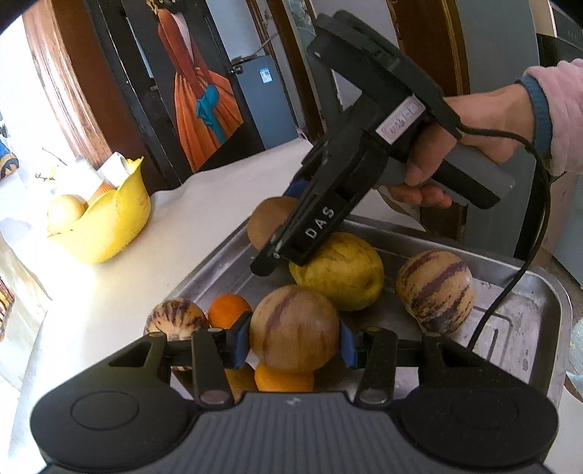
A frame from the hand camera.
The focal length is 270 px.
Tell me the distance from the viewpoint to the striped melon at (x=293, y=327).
That's 0.12 m.

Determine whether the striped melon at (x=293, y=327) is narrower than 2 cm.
No.

